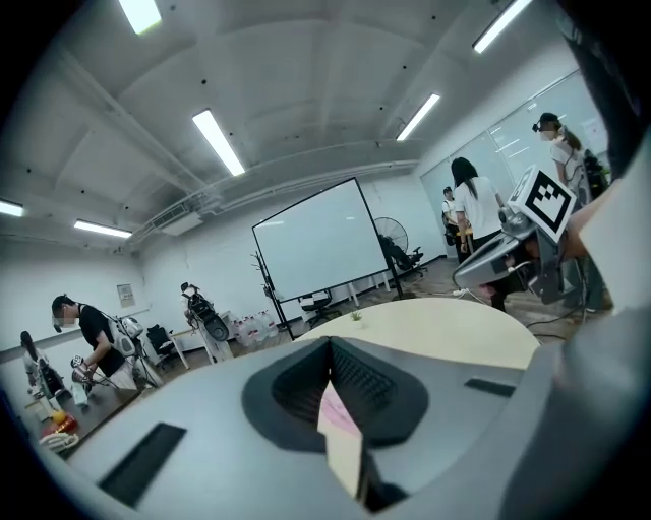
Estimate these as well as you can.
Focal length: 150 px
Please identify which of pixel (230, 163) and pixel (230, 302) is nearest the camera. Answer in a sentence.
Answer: Pixel (230, 163) is closer.
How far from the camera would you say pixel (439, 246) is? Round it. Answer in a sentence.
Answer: Pixel (439, 246) sits about 3.6 meters away.
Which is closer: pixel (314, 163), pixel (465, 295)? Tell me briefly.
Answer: Should be pixel (465, 295).
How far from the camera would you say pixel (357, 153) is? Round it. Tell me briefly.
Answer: Depth: 3.4 meters.
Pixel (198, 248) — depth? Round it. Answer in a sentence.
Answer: That's 3.0 meters.
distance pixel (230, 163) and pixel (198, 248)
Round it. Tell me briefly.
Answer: Approximately 2.4 meters.
